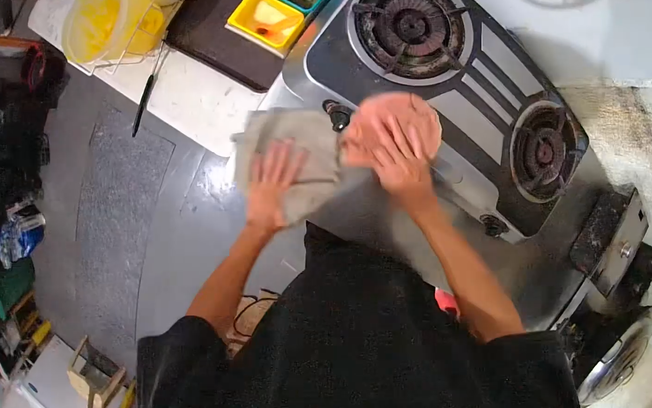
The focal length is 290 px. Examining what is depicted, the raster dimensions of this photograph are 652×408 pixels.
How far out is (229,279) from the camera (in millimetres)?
456

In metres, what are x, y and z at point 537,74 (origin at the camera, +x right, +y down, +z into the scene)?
(0.428, -0.285, 0.430)

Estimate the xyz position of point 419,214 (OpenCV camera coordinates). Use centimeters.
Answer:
(15.8, 1.7, 46.2)

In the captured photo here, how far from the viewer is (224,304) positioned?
441 millimetres

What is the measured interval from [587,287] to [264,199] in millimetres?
1081

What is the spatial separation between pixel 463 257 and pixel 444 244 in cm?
4.6

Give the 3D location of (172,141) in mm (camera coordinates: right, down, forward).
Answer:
(-786, -310, 1263)

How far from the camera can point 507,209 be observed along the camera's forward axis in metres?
0.522

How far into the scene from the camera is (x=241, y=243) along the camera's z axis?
1.624 ft

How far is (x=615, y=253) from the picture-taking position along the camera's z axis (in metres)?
0.509

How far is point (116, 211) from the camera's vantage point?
1357 mm

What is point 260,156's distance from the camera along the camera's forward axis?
0.527 metres

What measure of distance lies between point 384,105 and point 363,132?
0.057m

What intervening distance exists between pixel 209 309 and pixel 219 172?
3.348 ft

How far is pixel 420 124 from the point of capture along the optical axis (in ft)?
1.484

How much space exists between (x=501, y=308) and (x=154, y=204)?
1.563 metres

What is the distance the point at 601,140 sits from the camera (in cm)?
49.3
